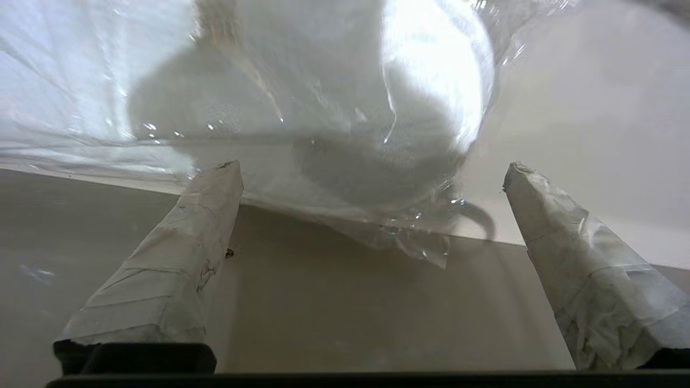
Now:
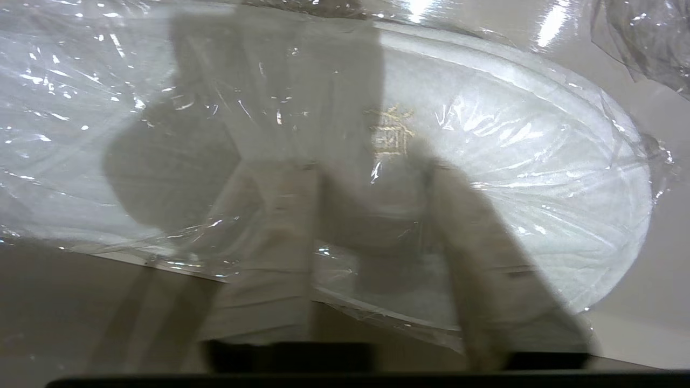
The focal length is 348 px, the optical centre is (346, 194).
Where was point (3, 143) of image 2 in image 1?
out of view
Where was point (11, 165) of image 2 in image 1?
out of view
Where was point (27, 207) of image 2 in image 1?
out of view
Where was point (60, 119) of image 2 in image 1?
out of view
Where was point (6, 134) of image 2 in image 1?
out of view
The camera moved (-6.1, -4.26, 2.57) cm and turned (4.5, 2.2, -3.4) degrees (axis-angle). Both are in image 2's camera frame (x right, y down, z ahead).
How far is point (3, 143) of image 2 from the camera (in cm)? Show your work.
In image 1: out of view, so can't triangulate
Depth by eye ≈ 16.1 cm
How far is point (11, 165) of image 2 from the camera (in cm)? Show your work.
In image 1: out of view, so can't triangulate
Depth by eye ≈ 16.3 cm
